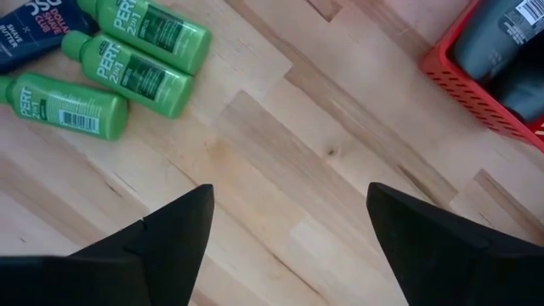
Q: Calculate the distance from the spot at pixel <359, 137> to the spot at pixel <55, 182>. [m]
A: about 0.266m
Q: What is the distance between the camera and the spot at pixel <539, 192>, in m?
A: about 0.241m
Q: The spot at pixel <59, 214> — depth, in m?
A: about 0.243m
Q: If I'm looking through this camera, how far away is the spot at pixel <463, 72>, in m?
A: about 0.176m
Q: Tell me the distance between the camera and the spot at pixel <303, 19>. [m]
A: about 0.225m
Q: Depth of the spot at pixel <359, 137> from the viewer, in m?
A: about 0.236m
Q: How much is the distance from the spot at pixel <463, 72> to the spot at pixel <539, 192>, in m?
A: about 0.156m
